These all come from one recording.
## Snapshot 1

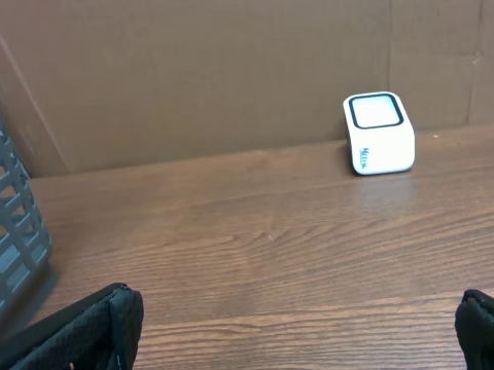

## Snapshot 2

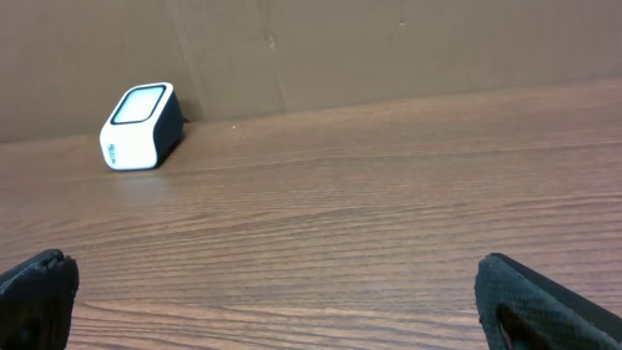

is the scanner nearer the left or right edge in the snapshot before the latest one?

right

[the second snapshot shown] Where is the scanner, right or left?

left

